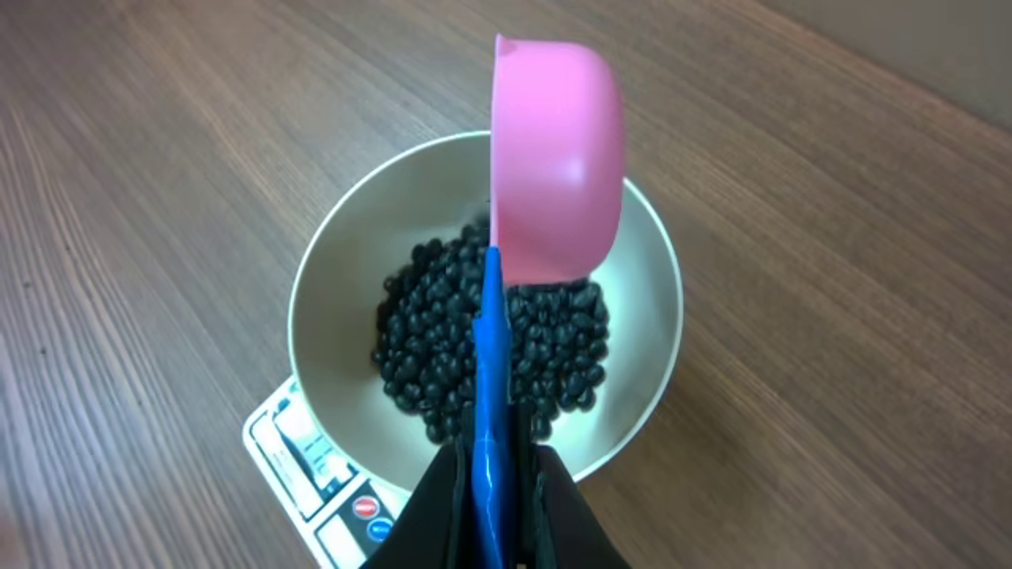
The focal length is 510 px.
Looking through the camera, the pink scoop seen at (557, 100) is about 13.4 centimeters away.
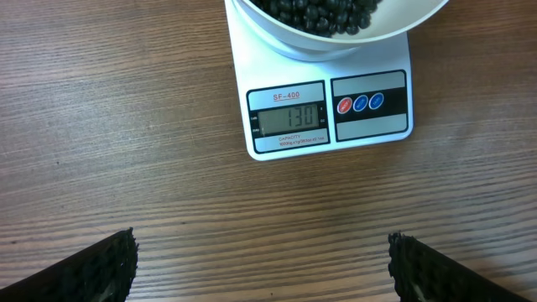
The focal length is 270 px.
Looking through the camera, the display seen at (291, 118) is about 23.7 centimeters away.
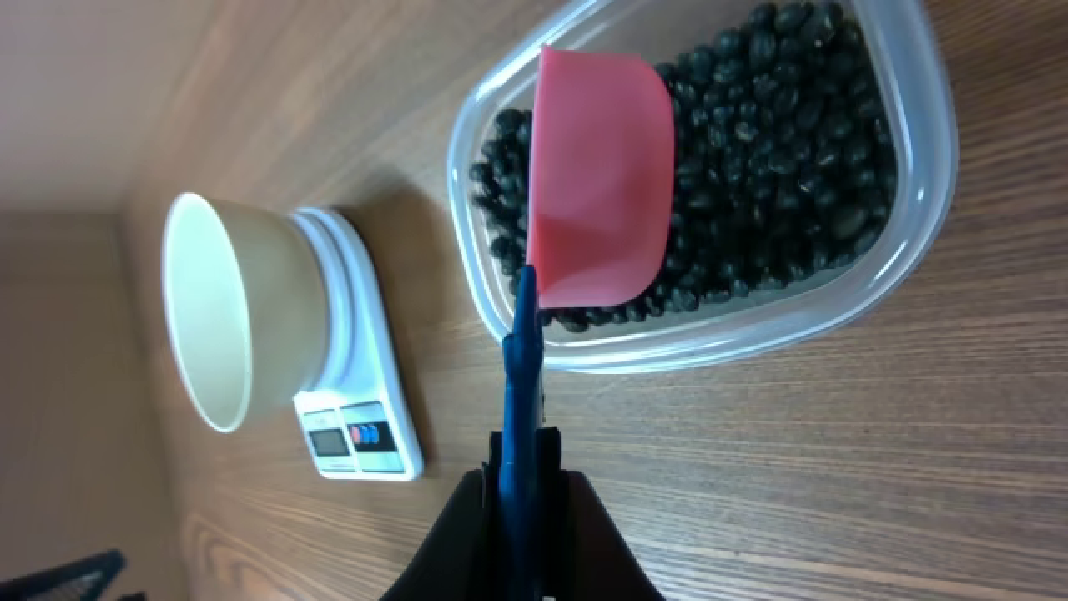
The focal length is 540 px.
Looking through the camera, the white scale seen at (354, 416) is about 41.4 centimeters away.
